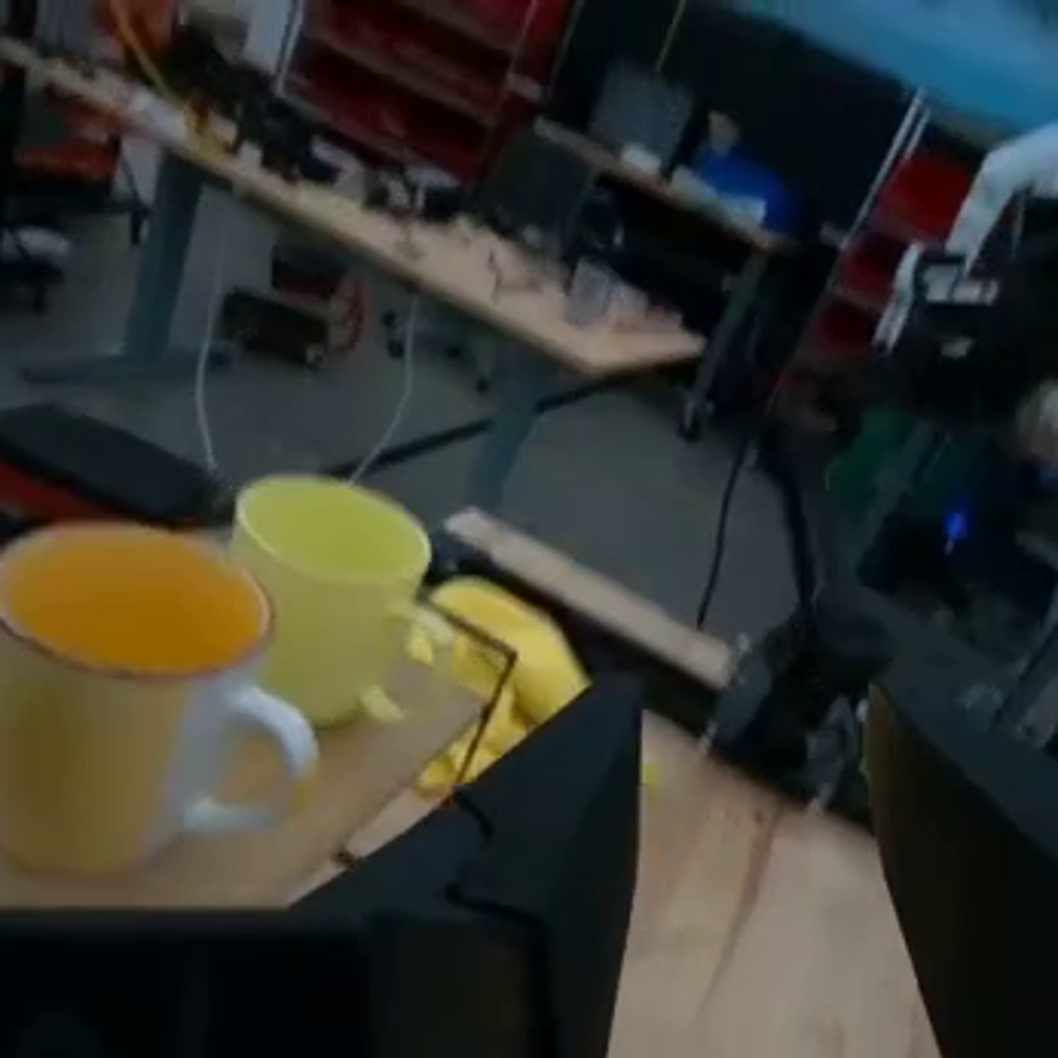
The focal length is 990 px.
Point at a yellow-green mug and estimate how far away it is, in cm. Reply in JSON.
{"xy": [328, 539], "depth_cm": 45.4}
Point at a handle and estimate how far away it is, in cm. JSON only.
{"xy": [215, 814], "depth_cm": 34.5}
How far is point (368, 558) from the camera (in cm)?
45.5
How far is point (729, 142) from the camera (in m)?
3.725
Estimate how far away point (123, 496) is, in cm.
163.0
